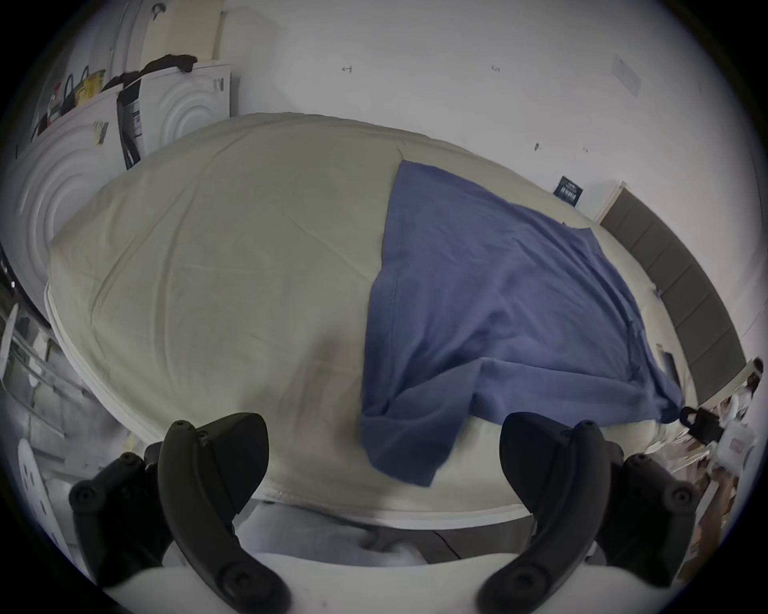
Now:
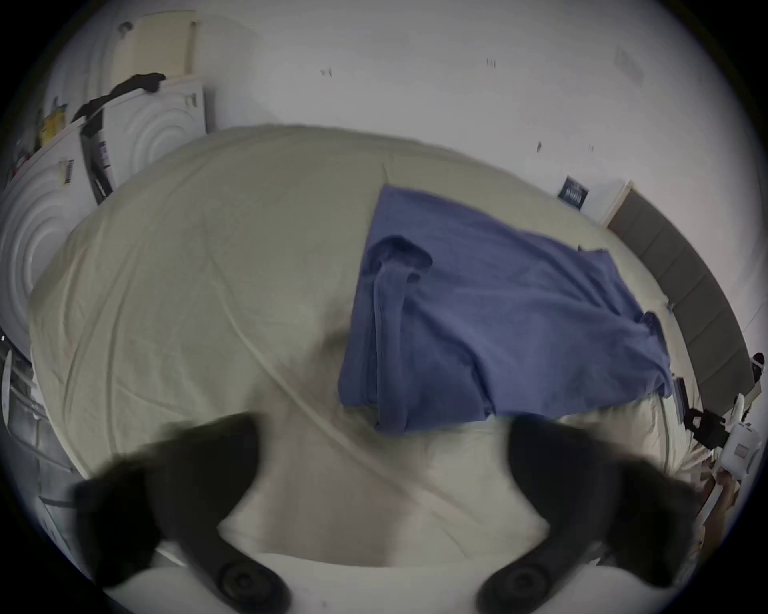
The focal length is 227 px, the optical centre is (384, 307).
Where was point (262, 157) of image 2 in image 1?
[300, 136]
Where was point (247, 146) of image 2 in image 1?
[283, 128]
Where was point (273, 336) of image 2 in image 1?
[331, 224]
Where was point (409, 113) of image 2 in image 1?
[418, 113]
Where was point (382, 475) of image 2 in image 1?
[409, 303]
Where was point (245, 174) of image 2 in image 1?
[289, 145]
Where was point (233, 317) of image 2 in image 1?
[299, 215]
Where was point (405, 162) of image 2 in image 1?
[416, 149]
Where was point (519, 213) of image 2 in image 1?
[508, 192]
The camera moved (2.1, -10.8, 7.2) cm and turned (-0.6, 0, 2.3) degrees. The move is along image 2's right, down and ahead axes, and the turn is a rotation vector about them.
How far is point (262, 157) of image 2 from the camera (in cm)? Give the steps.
Match in image 1: (300, 136)
Lens distortion: too large to triangulate
Estimated depth ≈ 33.2 cm
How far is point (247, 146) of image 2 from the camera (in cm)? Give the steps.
Match in image 1: (283, 128)
Lens distortion: too large to triangulate
Estimated depth ≈ 36.9 cm
